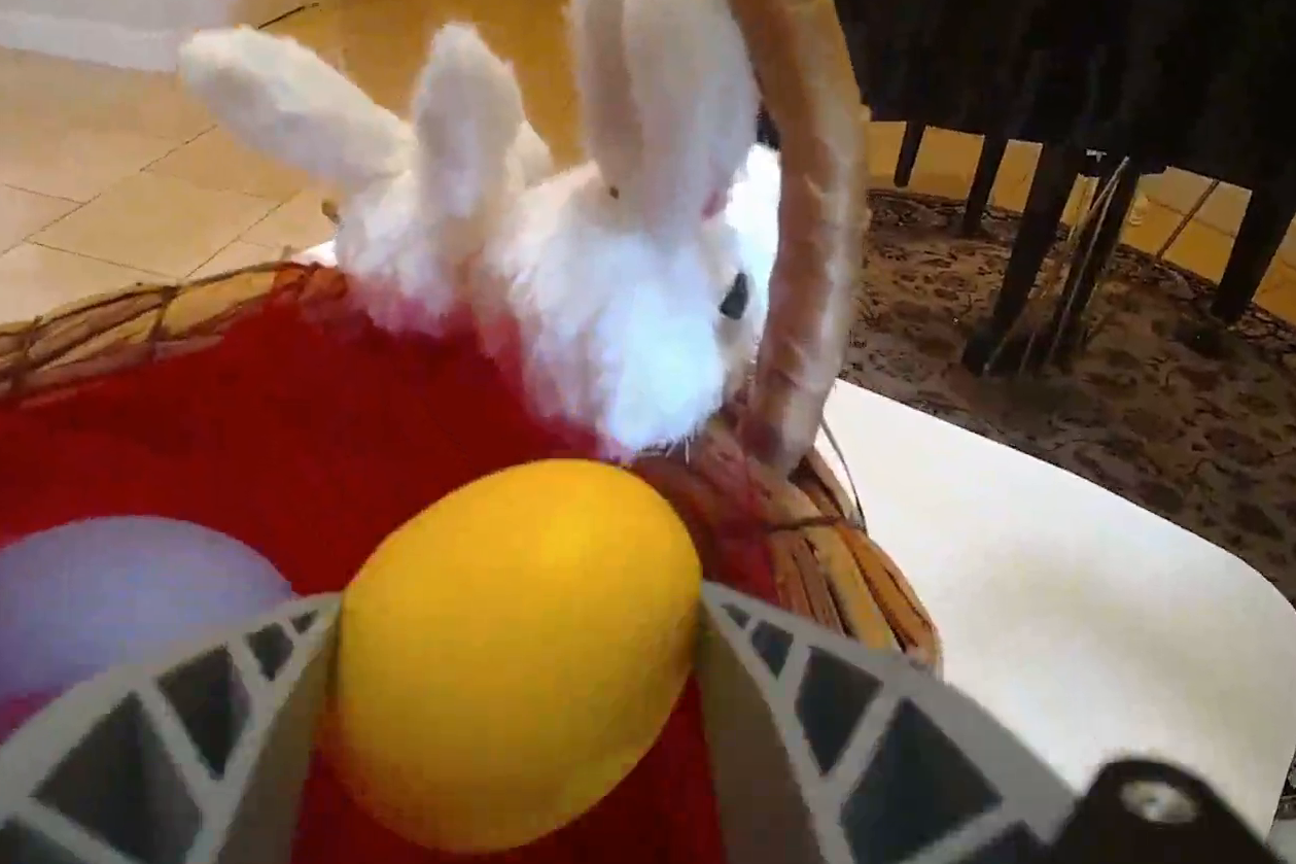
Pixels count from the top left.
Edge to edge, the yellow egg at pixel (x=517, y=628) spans 1.6 inches.
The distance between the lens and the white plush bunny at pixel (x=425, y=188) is 7.7 inches.
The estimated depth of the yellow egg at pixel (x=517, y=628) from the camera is 4.4 inches.
